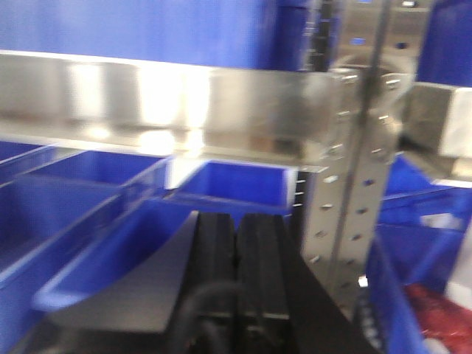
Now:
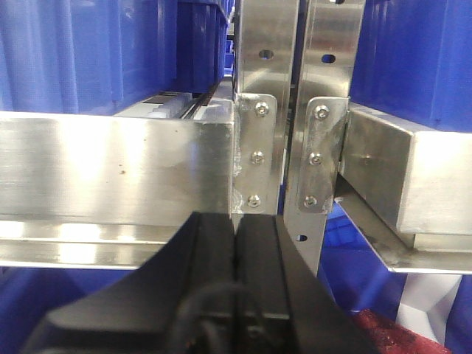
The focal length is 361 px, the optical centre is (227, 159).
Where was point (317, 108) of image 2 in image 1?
[388, 82]
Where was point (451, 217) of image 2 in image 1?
out of view
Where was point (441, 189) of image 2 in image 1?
out of view
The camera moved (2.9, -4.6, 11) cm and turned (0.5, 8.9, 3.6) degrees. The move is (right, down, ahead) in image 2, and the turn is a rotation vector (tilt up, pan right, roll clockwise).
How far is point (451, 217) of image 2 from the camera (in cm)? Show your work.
Same point in image 1: out of view, so can't triangulate
Depth by eye ≈ 24.1 cm
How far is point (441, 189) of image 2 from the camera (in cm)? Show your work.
Same point in image 1: out of view, so can't triangulate
Depth by eye ≈ 24.1 cm
